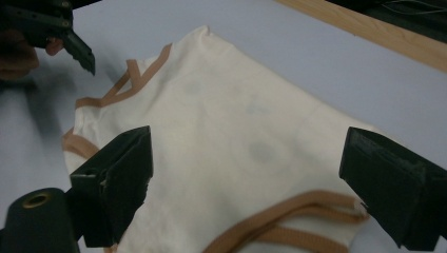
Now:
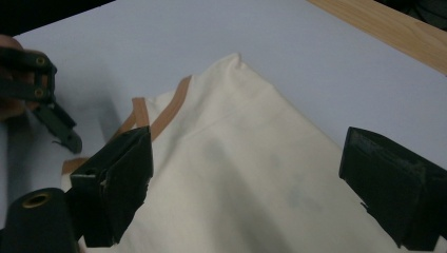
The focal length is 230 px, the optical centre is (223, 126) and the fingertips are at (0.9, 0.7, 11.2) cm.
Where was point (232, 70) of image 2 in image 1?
[203, 37]
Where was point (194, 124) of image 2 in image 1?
[176, 72]
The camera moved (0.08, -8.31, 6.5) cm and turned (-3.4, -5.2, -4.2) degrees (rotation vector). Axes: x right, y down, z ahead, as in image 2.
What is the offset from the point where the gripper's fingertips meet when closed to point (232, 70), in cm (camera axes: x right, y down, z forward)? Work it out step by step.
Match in image 1: (203, 37)
Lens distortion: small
With the camera's turn undone = (203, 37) rotated by (3.4, 5.2, 4.2) degrees = (231, 21)
Disparity in y = 21 − 70 = -49 px
Pixels from centre = 21 − 126 = -105 px
Depth = (focal length × move down − pixels from centre × move ahead) / disparity = (230 × (-8.31) − (-105) × 6.5) / (-49) = (-1911.3 − (-682.5)) / (-49) = -1228.8 / (-49) = 25.1 cm
Right of the camera = (x − centre x) × depth / focal length = (232 − 223) × 25.1 / 230 = 1.0 cm
Down from the camera = (y − centre y) × depth / focal length = (70 − 126) × 25.1 / 230 = -6.1 cm
From the fingertips = (right, down, depth) − fingertips = (1.0, -6.1, 25.1) − (0.9, 0.7, 11.2) = (0.1, -6.8, 13.9) cm
Between the fingers? no
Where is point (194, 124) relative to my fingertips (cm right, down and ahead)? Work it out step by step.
Match in image 1: (176, 72)
Lens distortion: small
With the camera's turn undone = (176, 72) rotated by (3.4, 5.2, 4.2) degrees = (201, 56)
Disparity in y = 56 − 124 = -68 px
Pixels from centre = 56 − 126 = -70 px
Depth = (focal length × move down − pixels from centre × move ahead) / disparity = (230 × (-8.31) − (-70) × 6.5) / (-68) = (-1911.3 − (-455)) / (-68) = -1456.3 / (-68) = 21.4 cm
Right of the camera = (x − centre x) × depth / focal length = (194 − 223) × 21.4 / 230 = -2.7 cm
Down from the camera = (y − centre y) × depth / focal length = (124 − 126) × 21.4 / 230 = -0.2 cm
From the fingertips = (right, down, depth) − fingertips = (-2.7, -0.2, 21.4) − (0.9, 0.7, 11.2) = (-3.6, -0.9, 10.2) cm
Between the fingers? no
